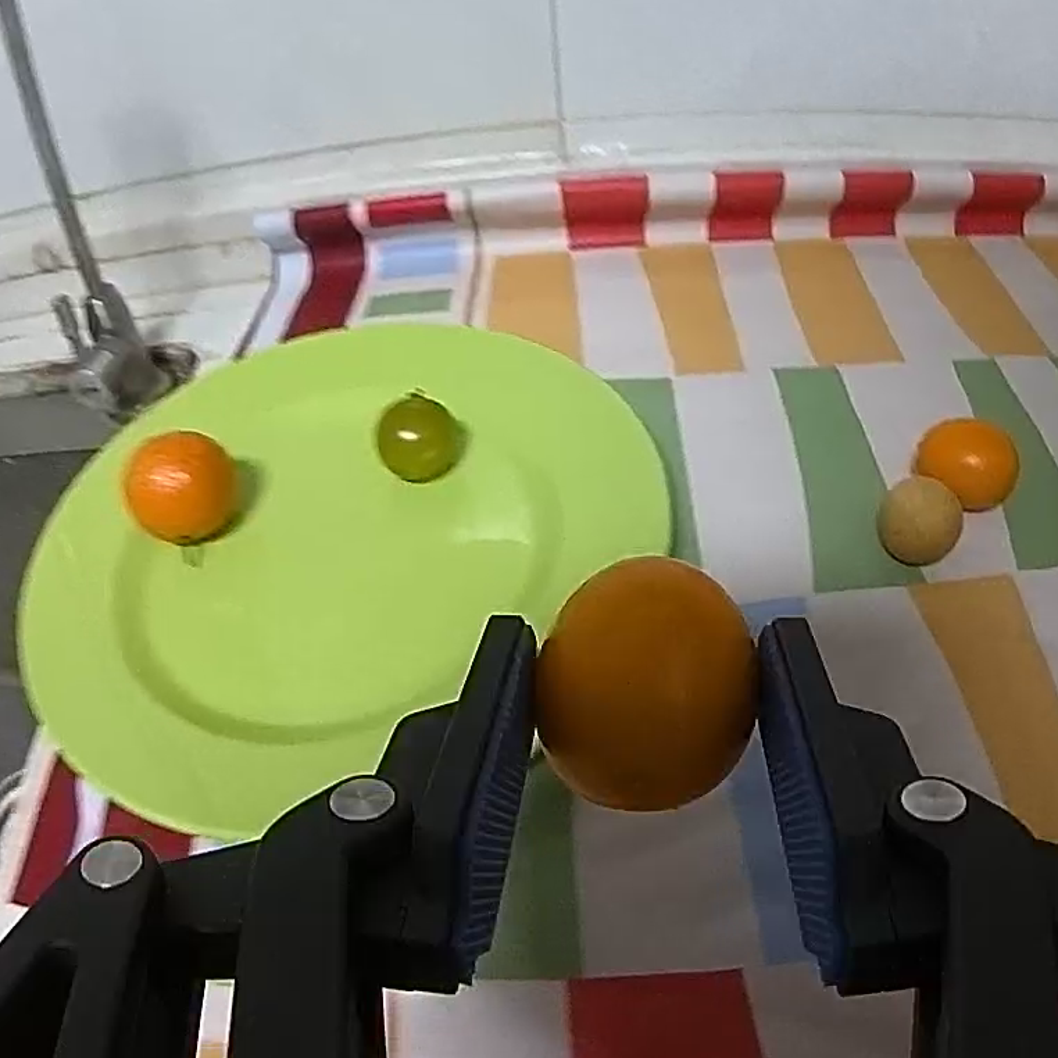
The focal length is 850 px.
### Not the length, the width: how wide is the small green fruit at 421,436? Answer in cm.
Approximately 3.0 cm.

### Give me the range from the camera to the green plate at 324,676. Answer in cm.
Close to 22.4 cm.

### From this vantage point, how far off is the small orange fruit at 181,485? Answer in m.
That's 0.246 m.

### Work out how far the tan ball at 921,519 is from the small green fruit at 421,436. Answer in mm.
About 163 mm.

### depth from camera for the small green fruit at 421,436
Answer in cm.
Depth: 27.8 cm.

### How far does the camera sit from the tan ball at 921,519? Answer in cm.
Roughly 25.0 cm.

